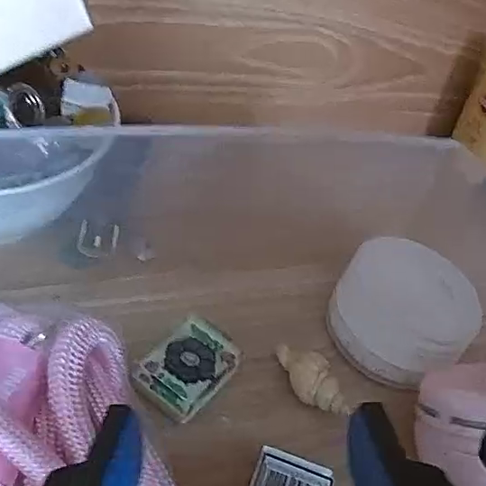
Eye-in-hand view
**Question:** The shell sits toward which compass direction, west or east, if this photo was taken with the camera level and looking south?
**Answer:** West

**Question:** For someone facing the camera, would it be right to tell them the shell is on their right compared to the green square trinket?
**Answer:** No

